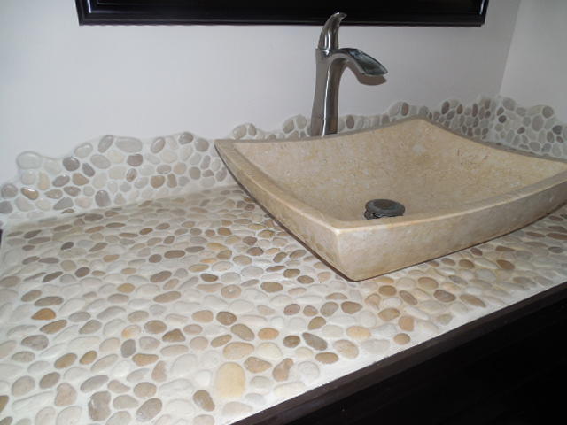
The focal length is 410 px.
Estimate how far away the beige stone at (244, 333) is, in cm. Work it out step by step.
Opposite edges: (233, 325), (253, 338)
Real size: about 2.8 cm
Size in pixels = sqrt((253 - 233)^2 + (338 - 325)^2) = 24 px
Depth = focal length * real size / size in pixels = 410 * 2.8 / 24 = 47.8 cm
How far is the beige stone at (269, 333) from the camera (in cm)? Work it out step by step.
Opposite edges: (257, 333), (278, 333)
Real size: about 2.4 cm
Size in pixels = 278 - 257 = 21 px
Depth = focal length * real size / size in pixels = 410 * 2.4 / 21 = 46.9 cm
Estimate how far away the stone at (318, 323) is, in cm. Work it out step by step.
Opposite edges: (308, 324), (326, 321)
Real size: about 2.2 cm
Size in pixels = sqrt((326 - 308)^2 + (324 - 321)^2) = 18 px
Depth = focal length * real size / size in pixels = 410 * 2.2 / 18 = 50.1 cm
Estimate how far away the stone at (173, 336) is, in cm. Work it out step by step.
Opposite edges: (162, 337), (184, 336)
Real size: about 2.6 cm
Size in pixels = sqrt((184 - 162)^2 + (337 - 336)^2) = 22 px
Depth = focal length * real size / size in pixels = 410 * 2.6 / 22 = 48.5 cm
